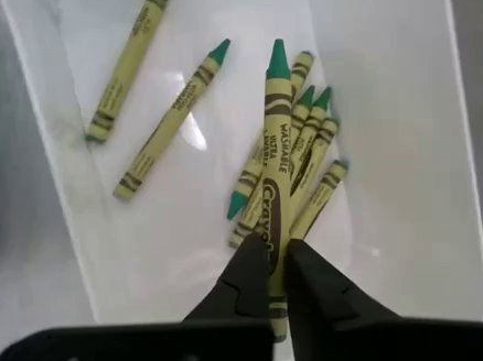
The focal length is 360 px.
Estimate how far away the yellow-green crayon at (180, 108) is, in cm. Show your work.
Real span ≈ 9.2 cm
Edge pixels: (121, 197), (227, 39)
Span in pixels = √((227 − 121)² + (197 − 39)²) = 190 px
Distance from the camera = focal length × real span ÷ span in pixels = 360 × 9.2 ÷ 190 = 17.4 cm
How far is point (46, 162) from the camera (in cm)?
16.8
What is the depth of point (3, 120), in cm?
16.1
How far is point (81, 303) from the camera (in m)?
0.17
